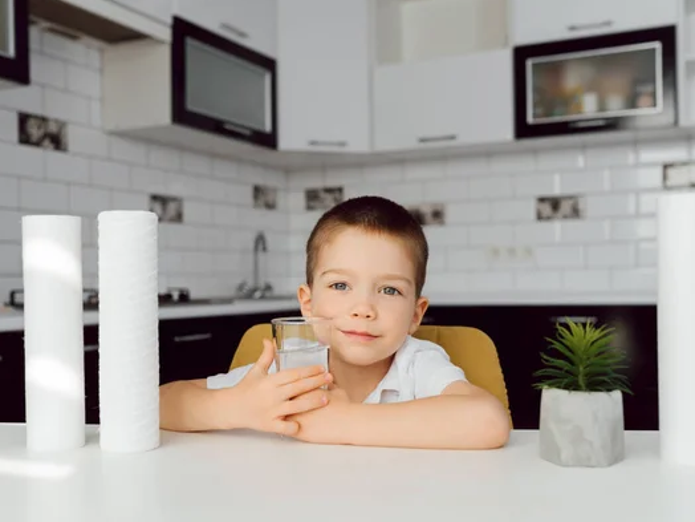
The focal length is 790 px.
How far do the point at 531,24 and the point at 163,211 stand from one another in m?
1.79

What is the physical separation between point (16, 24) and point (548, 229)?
8.08 ft

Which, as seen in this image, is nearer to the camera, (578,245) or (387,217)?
(387,217)

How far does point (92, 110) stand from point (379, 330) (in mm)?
2233

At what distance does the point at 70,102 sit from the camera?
2998mm

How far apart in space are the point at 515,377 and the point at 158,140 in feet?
5.84

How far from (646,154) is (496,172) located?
0.69 meters

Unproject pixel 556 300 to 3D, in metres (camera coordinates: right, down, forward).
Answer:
(0.82, 0.16, 3.07)

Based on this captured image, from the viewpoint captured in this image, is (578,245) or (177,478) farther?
(578,245)

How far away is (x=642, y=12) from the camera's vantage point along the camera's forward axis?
10.7 ft

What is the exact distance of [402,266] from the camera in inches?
52.3

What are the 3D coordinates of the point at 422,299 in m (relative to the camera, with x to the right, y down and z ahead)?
(0.14, 0.07, 1.43)

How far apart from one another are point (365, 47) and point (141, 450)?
317cm

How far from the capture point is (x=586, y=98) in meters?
3.36

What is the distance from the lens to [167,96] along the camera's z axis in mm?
3006

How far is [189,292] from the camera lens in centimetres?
335

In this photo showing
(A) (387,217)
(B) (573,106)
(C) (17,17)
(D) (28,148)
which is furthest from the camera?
(B) (573,106)

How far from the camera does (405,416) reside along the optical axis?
862 millimetres

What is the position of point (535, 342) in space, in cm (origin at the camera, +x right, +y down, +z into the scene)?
(74, 32, 312)

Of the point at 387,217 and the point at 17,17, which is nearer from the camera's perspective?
the point at 387,217

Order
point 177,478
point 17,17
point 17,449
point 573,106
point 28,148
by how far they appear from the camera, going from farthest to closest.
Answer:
point 573,106 → point 28,148 → point 17,17 → point 17,449 → point 177,478

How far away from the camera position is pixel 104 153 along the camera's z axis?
10.3 feet

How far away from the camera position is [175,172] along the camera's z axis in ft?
11.5
